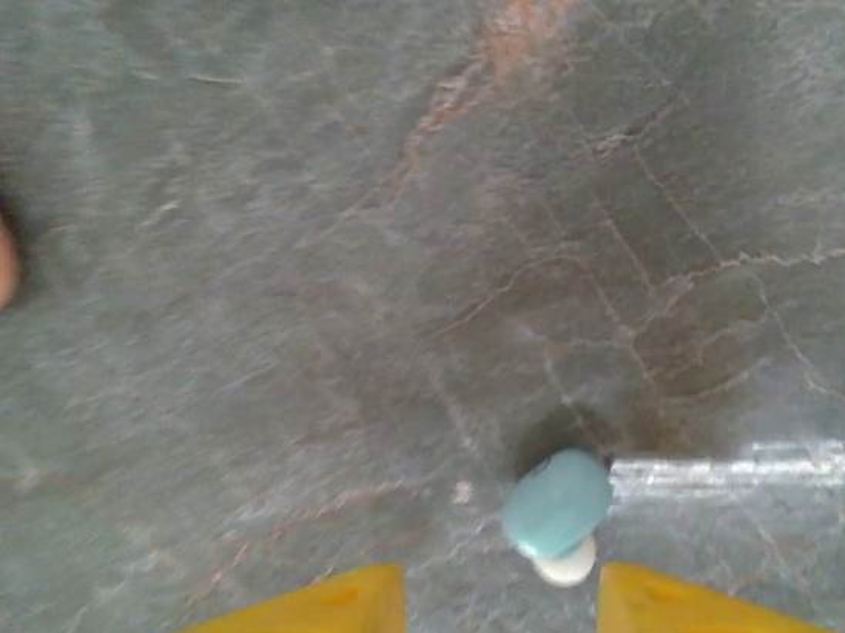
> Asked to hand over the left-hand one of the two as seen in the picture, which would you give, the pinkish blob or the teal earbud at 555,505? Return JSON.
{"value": "the pinkish blob"}
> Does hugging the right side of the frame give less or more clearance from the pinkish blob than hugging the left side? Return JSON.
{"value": "more"}
